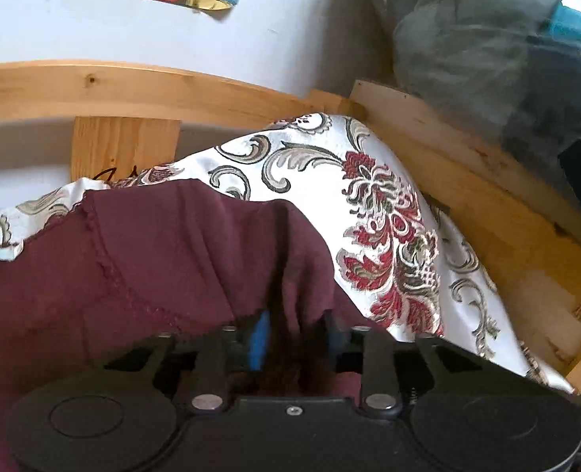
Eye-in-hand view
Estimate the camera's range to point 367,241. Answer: 0.222m
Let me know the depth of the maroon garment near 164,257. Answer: 0.180m
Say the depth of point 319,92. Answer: 0.409m
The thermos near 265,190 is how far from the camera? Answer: No thermos visible
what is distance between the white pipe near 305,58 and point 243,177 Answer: No white pipe in this image
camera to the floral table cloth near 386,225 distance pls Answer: 0.238m
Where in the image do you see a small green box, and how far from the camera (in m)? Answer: No small green box in this image
